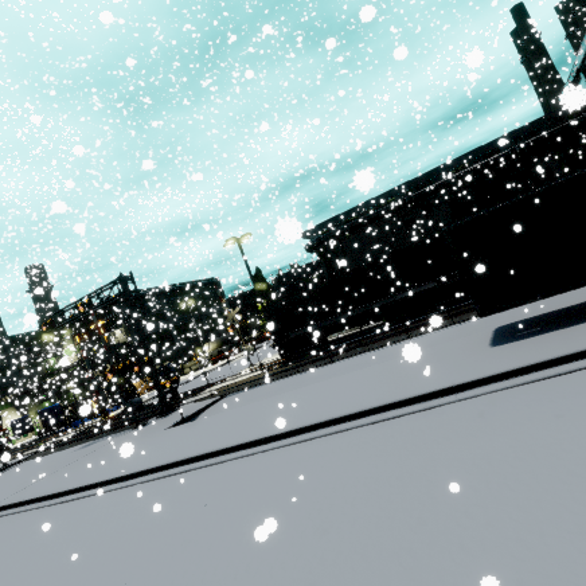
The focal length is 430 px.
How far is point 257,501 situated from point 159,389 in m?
18.9

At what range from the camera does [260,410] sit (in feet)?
54.1

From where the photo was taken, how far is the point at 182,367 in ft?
232

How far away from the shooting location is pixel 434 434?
859 centimetres

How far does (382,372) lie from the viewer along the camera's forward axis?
14.6 meters

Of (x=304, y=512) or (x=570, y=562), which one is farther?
(x=304, y=512)

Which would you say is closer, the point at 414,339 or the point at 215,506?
the point at 215,506

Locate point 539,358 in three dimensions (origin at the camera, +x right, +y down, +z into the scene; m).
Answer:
(5.48, 1.42, 9.57)

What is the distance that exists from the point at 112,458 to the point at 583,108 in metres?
41.2

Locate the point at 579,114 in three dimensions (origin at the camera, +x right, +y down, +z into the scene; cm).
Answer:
(2362, -1470, 3391)

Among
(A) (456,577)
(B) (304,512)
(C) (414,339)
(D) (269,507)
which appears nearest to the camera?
(A) (456,577)

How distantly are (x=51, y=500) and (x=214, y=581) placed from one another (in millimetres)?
12731

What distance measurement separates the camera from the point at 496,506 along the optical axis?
18.5 feet

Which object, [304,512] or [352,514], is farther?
[304,512]

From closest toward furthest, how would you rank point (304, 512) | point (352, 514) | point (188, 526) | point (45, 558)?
point (352, 514), point (304, 512), point (188, 526), point (45, 558)

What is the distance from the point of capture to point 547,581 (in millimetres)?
4202

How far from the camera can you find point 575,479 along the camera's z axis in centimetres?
552

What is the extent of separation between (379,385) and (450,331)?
21.3 feet

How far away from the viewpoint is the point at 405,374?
13145 mm

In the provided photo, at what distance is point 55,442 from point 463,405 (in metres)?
37.7

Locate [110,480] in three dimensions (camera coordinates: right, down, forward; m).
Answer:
(-6.06, 6.19, 14.99)

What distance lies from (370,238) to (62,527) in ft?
119

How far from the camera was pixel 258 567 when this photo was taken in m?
6.49
